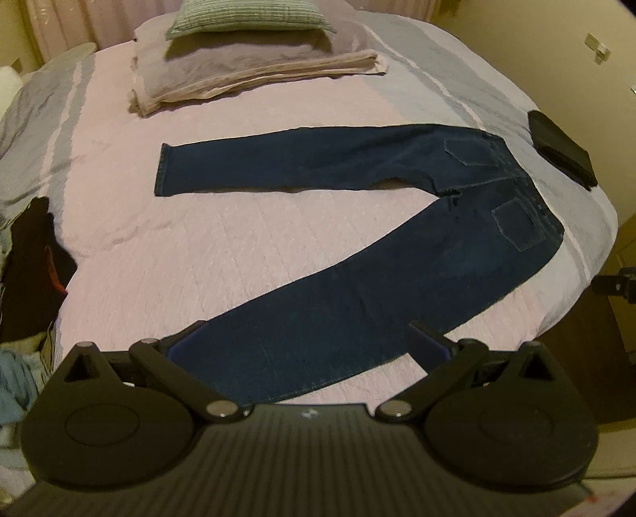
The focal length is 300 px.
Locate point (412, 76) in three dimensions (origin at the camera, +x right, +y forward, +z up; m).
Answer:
(0.334, 0.846, 0.634)

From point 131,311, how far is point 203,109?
0.53m

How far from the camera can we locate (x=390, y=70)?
2.773 feet

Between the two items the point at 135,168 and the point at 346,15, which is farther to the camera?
the point at 346,15

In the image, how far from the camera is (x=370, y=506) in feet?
0.12

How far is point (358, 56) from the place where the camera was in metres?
0.74

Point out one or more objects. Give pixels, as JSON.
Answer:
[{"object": "folded black garment", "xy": [561, 149]}]

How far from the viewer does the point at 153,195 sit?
51.8 centimetres

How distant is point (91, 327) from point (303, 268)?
37.3 cm

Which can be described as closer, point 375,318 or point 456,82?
point 375,318

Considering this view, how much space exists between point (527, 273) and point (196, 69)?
0.92m

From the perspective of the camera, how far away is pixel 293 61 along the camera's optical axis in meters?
0.70

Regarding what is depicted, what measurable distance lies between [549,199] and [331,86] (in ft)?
2.31

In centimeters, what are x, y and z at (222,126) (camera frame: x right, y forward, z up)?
(-21.8, 62.7, 31.5)

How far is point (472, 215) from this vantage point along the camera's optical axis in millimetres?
544

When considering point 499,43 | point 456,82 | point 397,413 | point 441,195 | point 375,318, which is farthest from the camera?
point 499,43

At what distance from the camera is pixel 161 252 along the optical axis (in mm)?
463

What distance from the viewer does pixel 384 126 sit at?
65.1 cm
